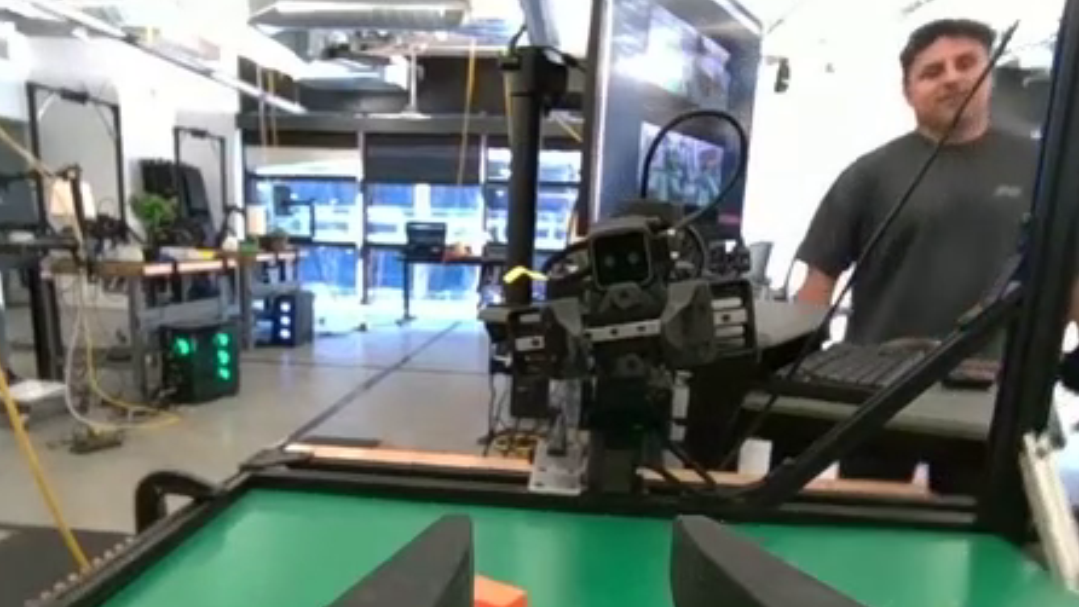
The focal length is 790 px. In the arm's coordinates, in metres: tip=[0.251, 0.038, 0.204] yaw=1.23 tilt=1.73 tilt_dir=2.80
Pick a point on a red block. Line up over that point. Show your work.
Red block: at (497, 598)
Where the gripper would land: below the image
Error right in the image ≈ -0.008 m
Error up in the image ≈ 0.384 m
Image right, in the arm's axes = (cos(yaw), sin(yaw)) = (cos(1.23), sin(1.23)) = (0.334, 0.942)
Image up, in the arm's axes = (-sin(yaw), cos(yaw)) = (-0.942, 0.334)
Move = error right * image right + error up * image up = -0.008 * (0.334, 0.942) + 0.384 * (-0.942, 0.334) = (-0.364, 0.121) m
Target = tip + move = (0.251, 0.038) + (-0.364, 0.121) = (-0.113, 0.159) m
Length of the move = sqrt((-0.364)^2 + 0.121^2) = 0.384 m
Lined up already (within 0.02 m)? 0.384 >= 0.02, so no
